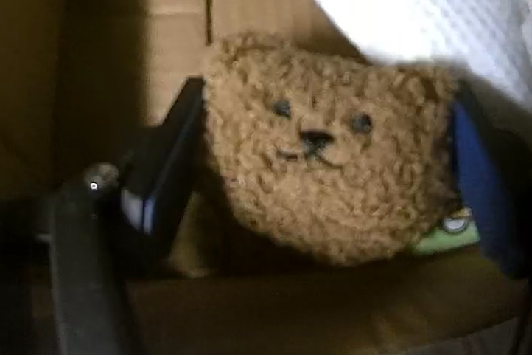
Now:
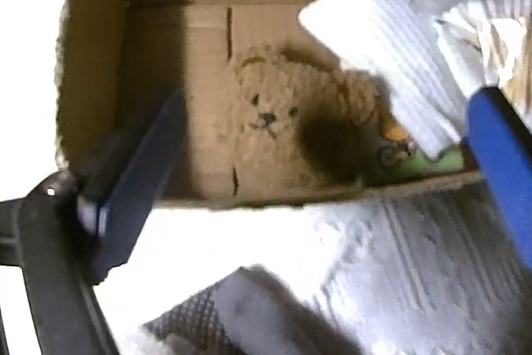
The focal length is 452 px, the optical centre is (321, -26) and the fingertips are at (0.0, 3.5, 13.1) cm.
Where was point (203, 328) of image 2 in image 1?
out of view
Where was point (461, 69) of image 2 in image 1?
out of view
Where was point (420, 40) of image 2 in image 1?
[496, 30]
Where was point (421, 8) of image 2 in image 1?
out of view
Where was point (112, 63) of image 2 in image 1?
[42, 72]
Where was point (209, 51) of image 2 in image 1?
[181, 48]
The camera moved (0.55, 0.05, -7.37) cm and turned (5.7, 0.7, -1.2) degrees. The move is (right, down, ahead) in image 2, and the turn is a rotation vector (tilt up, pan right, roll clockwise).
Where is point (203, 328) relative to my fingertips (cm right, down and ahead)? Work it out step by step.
In image 1: out of view, so can't triangulate
Depth by eye ≈ 12.9 cm
Right of the camera ≈ -4.6 cm
Down from the camera ≈ 13.6 cm
Offset = (right, down, depth) - fingertips = (-4.6, 13.6, 12.9) - (0.0, 3.5, 13.1) = (-4.6, 10.1, -0.2) cm
Between the fingers? no
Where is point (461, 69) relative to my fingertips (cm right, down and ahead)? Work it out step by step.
In image 1: out of view, so can't triangulate
Depth by eye ≈ 19.5 cm
Right of the camera ≈ 6.3 cm
Down from the camera ≈ 4.3 cm
Offset = (right, down, depth) - fingertips = (6.3, 4.3, 19.5) - (0.0, 3.5, 13.1) = (6.3, 0.8, 6.4) cm
Between the fingers? no
